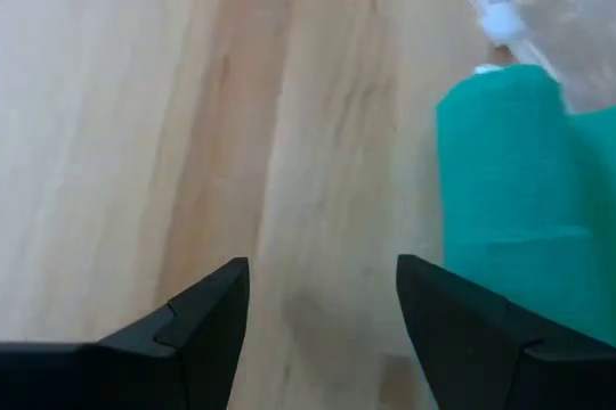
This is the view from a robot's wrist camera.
distance camera to the teal cloth at (545,178) (inches):
4
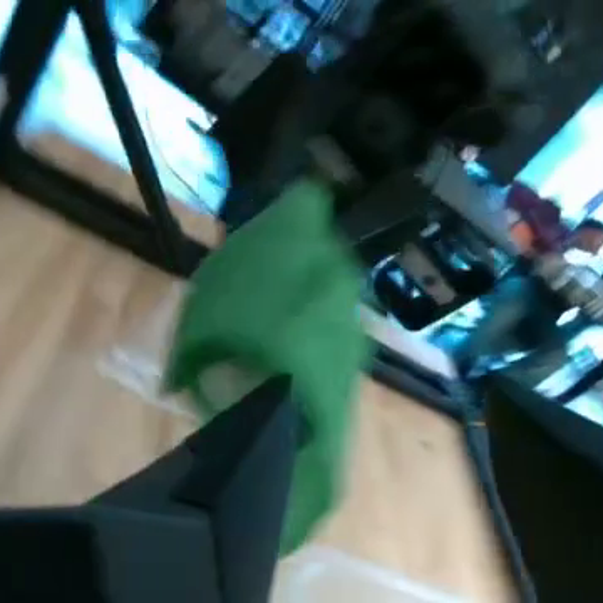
distance camera to the green cloth at (272,324) (inches):
5
